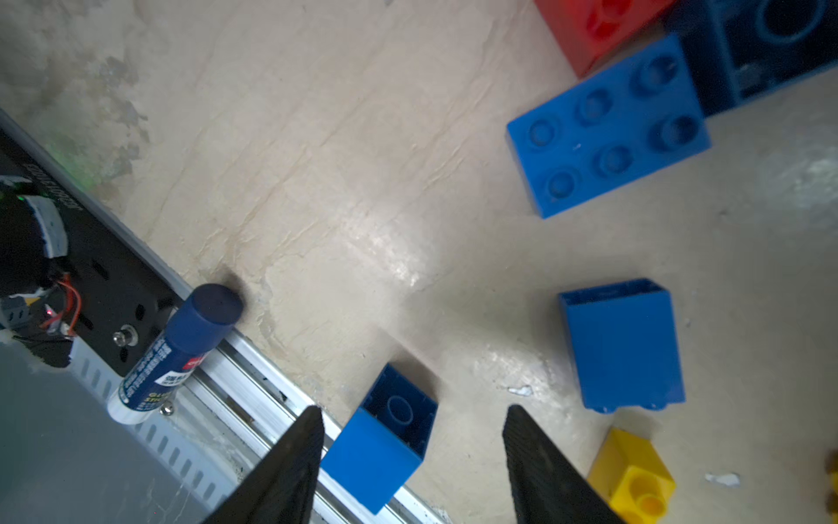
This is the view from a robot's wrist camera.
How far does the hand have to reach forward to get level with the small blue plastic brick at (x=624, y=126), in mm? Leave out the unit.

32

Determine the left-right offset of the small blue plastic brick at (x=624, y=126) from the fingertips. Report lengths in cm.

right by 6

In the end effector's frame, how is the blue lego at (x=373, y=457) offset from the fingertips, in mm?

left by 15, down by 32, forward by 10

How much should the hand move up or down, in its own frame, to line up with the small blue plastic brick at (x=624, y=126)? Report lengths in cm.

up by 8

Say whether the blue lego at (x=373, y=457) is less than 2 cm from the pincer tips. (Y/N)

N

